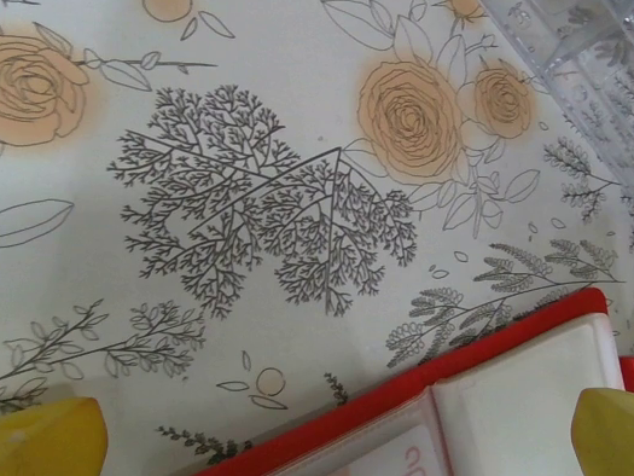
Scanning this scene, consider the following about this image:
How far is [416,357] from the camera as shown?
13.8 cm

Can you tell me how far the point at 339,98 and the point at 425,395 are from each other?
89 mm

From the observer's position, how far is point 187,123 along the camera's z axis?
0.398 feet

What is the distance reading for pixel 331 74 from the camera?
0.140 metres

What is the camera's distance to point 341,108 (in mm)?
140

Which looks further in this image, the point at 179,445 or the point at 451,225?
the point at 451,225

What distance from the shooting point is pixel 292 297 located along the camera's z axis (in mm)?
126

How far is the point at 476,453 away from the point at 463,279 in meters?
0.052

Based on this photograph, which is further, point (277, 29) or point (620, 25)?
point (620, 25)

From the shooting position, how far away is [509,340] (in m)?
0.146

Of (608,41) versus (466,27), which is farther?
(608,41)

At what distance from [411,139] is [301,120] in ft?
0.122

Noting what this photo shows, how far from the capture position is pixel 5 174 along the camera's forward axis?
0.341 ft

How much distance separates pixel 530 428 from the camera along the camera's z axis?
14.2 centimetres

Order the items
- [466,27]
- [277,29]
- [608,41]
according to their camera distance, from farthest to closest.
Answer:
[608,41]
[466,27]
[277,29]

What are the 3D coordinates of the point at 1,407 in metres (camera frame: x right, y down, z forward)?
(-0.065, 0.035, 0.098)

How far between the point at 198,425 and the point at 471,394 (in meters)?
0.077

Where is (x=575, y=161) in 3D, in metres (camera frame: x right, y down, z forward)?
(0.100, -0.030, 0.178)

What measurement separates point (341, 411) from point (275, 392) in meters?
0.018

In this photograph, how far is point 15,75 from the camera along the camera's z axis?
0.107 m

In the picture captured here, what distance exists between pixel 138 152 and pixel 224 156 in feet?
0.069

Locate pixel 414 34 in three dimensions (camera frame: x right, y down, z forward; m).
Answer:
(0.032, -0.067, 0.155)

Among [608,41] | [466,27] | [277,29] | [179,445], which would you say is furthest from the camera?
[608,41]
